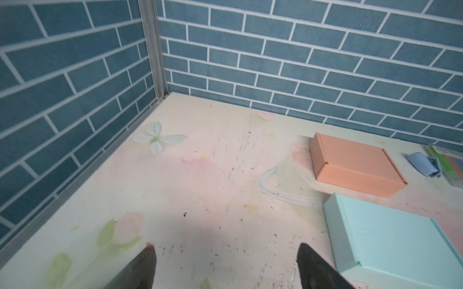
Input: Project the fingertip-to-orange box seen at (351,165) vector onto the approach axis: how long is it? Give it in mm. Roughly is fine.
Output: 221
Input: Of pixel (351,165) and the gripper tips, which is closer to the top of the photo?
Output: pixel (351,165)
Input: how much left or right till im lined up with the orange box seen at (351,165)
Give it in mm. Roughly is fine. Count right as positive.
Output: 257
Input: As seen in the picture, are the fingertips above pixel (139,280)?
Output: yes
